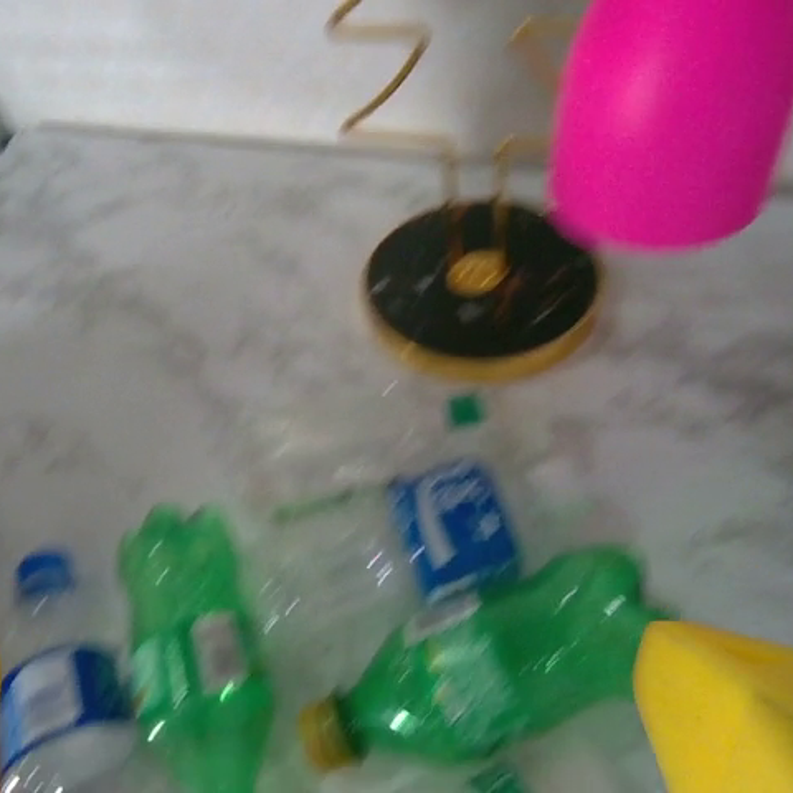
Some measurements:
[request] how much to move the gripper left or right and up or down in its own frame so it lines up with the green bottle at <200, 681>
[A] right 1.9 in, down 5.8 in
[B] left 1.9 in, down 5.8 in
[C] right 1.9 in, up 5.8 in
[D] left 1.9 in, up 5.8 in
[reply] B
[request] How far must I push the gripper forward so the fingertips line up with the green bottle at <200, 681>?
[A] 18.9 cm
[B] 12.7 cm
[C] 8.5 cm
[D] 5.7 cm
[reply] B
